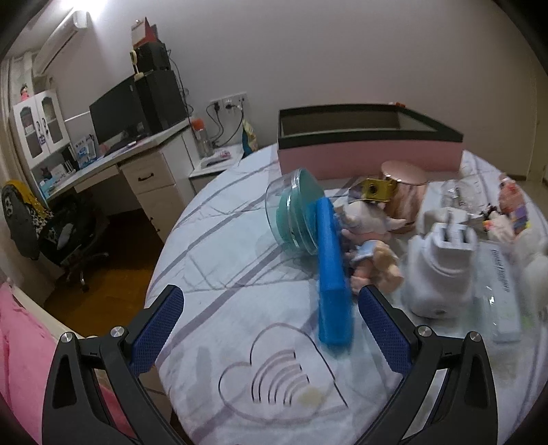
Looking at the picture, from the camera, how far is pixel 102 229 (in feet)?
5.510

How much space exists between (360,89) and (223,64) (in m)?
0.879

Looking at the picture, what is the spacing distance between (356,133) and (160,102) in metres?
1.128

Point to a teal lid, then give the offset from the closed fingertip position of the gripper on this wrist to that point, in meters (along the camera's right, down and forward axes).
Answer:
[295,215], offset (0.018, -0.041, 0.012)

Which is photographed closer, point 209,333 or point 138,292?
point 209,333

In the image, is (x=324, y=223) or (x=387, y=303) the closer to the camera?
(x=387, y=303)

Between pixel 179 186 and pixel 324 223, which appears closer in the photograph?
pixel 324 223

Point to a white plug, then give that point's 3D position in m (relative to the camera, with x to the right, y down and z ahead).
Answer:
[442,260], at (0.090, 0.018, 0.081)

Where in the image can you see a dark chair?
(58, 232)

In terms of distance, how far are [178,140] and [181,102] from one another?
32.0cm

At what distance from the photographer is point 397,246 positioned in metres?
0.147

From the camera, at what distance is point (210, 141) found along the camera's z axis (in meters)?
1.267

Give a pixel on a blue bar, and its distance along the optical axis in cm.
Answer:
[331, 270], 11.2 cm

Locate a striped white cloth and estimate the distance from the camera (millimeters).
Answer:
(219,267), 165 millimeters

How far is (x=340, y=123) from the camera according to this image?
397 millimetres

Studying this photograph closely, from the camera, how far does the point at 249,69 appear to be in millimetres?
1030

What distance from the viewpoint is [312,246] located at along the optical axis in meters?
0.144

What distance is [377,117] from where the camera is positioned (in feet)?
1.245

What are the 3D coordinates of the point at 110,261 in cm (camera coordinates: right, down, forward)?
(-129.4, 29.3, 134.9)

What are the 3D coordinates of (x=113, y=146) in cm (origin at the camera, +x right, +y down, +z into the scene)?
(-120.7, -61.3, 122.0)

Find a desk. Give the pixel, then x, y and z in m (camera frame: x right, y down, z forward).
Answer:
[112,162], at (-0.842, -0.340, 0.865)

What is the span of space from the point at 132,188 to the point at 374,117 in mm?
1151

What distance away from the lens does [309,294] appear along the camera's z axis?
0.433ft
